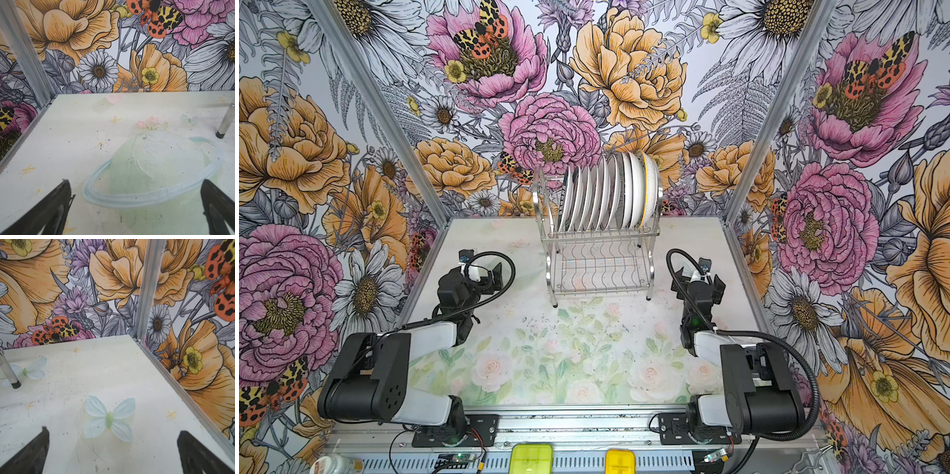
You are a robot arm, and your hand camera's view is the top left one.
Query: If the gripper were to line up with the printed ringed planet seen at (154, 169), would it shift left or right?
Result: right
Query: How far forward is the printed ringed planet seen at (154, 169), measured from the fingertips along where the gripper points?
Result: roughly 11.7 cm
